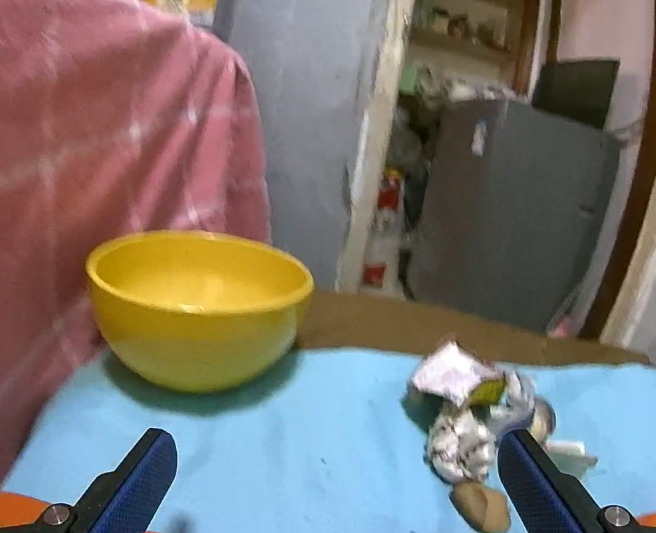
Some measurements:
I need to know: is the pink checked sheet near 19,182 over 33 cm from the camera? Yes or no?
no
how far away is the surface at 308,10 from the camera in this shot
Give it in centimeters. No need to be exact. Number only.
56
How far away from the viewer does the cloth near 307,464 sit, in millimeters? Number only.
170
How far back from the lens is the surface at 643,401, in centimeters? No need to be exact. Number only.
22
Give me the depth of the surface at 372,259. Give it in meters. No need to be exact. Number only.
1.64
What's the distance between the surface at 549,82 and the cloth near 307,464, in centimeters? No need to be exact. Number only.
165
